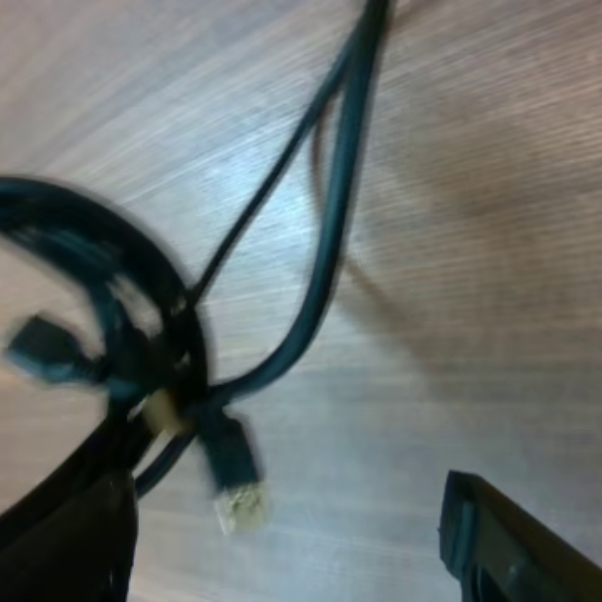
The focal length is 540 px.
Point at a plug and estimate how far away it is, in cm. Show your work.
Location: (219, 428)
Opposite edges: (211, 475), (257, 464)
Size in pixels = sqrt((257 - 211)^2 + (475 - 464)^2) = 47 px
True size ≈ 1.3 cm
Distance from the camera = focal length * true size / size in pixels = 540 * 1.3 / 47 = 14.9 cm
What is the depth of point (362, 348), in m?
0.230
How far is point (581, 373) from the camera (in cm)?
18.2
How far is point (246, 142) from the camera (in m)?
0.249
